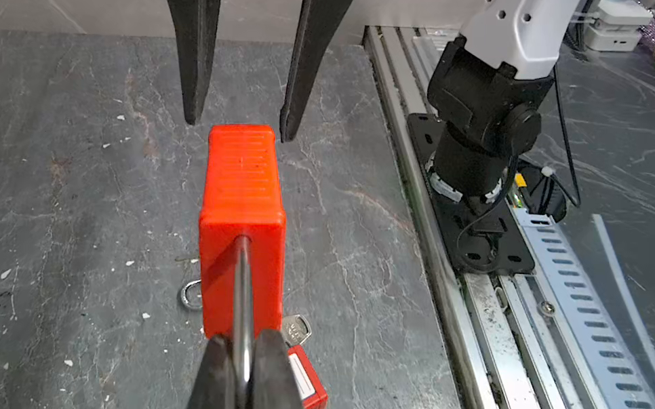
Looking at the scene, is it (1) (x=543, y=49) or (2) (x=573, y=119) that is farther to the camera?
(2) (x=573, y=119)

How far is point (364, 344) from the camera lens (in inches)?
15.37

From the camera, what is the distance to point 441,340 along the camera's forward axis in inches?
15.93

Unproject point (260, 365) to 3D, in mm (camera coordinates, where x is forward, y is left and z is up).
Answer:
(87, 13, -26)

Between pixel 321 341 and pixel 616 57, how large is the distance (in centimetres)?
61.5

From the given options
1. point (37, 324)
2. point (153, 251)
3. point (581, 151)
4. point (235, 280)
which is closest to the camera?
point (235, 280)

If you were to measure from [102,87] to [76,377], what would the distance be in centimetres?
34.7

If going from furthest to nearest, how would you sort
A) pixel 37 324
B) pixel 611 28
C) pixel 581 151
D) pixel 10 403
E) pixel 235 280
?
pixel 611 28
pixel 581 151
pixel 37 324
pixel 10 403
pixel 235 280

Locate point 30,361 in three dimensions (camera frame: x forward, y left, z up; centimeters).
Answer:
(33.4, 22.3, -10.9)

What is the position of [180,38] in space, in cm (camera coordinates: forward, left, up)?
(13.9, 4.8, 5.1)

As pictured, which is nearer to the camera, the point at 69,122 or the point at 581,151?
the point at 69,122

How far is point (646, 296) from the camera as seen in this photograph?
18.09 inches

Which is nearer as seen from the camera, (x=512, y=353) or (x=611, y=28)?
(x=512, y=353)

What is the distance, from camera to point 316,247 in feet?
1.440

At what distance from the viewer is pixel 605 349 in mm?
421

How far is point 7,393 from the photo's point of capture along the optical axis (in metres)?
0.319

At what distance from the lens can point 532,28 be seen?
355 millimetres

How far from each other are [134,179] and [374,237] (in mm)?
247

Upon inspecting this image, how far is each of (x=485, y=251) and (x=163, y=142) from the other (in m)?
0.339

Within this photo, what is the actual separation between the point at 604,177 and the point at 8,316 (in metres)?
0.591

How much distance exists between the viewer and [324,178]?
19.48 inches

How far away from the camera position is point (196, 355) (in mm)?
360

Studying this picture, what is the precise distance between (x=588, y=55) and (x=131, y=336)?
70.5 centimetres
